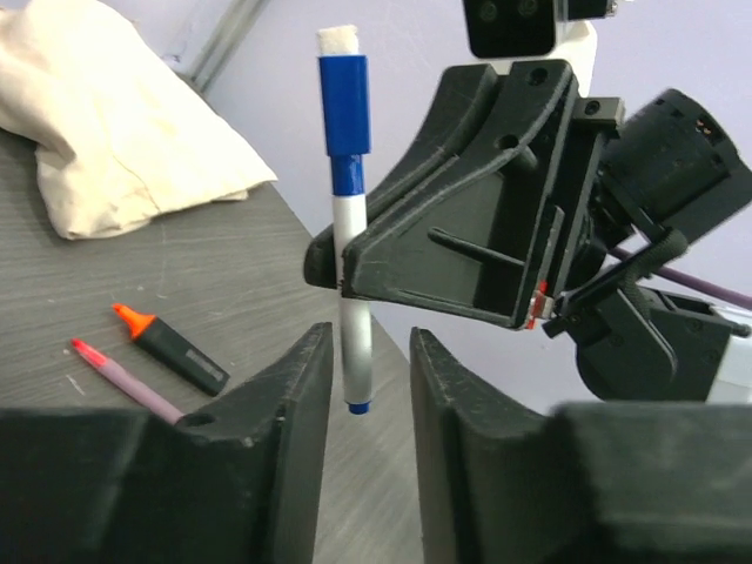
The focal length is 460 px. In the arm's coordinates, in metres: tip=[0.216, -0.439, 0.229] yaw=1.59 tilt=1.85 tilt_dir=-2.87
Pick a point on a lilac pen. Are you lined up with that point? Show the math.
Lilac pen: pixel (119, 376)
Going straight down, the gripper lands at: (369, 336)
Gap right in the image ≈ -0.051 m
Gap up in the image ≈ 0.111 m, after correcting for the viewing angle (in raw pixels, the point is below the landing spot)
Image right, in the arm's axes = (cos(yaw), sin(yaw)) = (cos(1.59), sin(1.59)) = (-0.019, 1.000)
Image up, in the arm's axes = (-sin(yaw), cos(yaw)) = (-1.000, -0.019)
Move = gap right · image right + gap up · image up = -0.051 · (-0.019, 1.000) + 0.111 · (-1.000, -0.019) = (-0.110, -0.053) m
New position = tip + move = (0.216, -0.439) + (-0.110, -0.053) = (0.106, -0.492) m
Distance to move = √((-0.110)² + (-0.053)²) = 0.122 m
Lined up (within 0.02 m)? 0.122 ≥ 0.02, so no
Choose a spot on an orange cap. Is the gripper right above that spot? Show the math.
Orange cap: pixel (139, 322)
Going straight down, the gripper lands at: (369, 336)
Gap right in the image ≈ -0.062 m
Gap up in the image ≈ 0.154 m
Image right, in the arm's axes = (cos(yaw), sin(yaw)) = (cos(1.59), sin(1.59)) = (-0.019, 1.000)
Image up, in the arm's axes = (-sin(yaw), cos(yaw)) = (-1.000, -0.019)
Move = gap right · image right + gap up · image up = -0.062 · (-0.019, 1.000) + 0.154 · (-1.000, -0.019) = (-0.153, -0.065) m
New position = tip + move = (0.216, -0.439) + (-0.153, -0.065) = (0.063, -0.504) m
Distance to move = √((-0.153)² + (-0.065)²) = 0.166 m
Lined up (within 0.02 m)? 0.166 ≥ 0.02, so no
